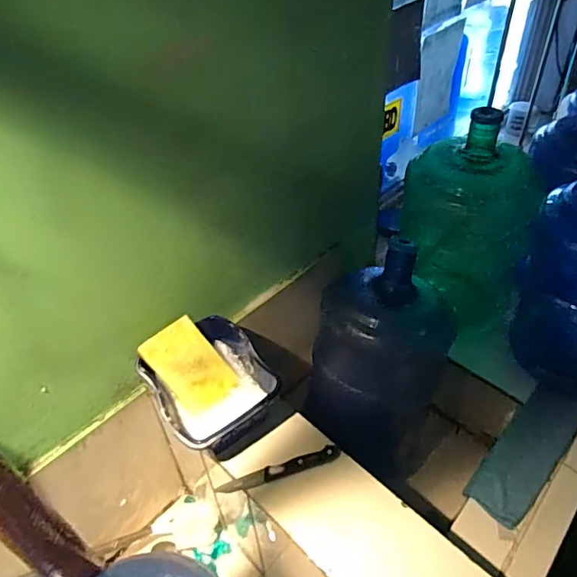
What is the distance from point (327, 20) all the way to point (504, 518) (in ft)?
2.90

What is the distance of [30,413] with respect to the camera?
0.70m

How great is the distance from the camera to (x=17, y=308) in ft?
2.13

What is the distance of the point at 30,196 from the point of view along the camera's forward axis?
615mm

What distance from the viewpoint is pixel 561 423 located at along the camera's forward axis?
3.004ft

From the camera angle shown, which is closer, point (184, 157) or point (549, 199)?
point (184, 157)

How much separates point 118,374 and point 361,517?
16.74 inches

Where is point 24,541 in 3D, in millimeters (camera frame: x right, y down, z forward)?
(-231, 219, 452)

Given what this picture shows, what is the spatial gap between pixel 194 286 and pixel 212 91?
1.055 feet

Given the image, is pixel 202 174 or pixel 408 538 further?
pixel 202 174

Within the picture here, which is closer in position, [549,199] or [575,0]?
[549,199]

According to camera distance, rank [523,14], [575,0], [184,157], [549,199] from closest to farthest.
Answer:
[184,157] < [549,199] < [575,0] < [523,14]

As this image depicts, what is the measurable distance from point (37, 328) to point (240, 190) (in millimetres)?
369

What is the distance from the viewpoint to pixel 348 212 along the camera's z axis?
1072 mm

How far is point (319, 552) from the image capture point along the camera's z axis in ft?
2.09

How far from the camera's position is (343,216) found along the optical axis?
1.07 meters

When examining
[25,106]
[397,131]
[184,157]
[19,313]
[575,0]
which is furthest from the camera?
[575,0]

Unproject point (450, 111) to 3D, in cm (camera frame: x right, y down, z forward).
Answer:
(54.0, -59.0, 152.9)

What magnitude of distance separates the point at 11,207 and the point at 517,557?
87.1 centimetres

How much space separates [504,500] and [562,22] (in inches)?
65.29

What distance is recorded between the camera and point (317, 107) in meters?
0.87

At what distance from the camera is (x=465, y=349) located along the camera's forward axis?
1021mm

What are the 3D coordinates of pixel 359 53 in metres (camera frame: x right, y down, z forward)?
(0.136, -0.450, 0.870)
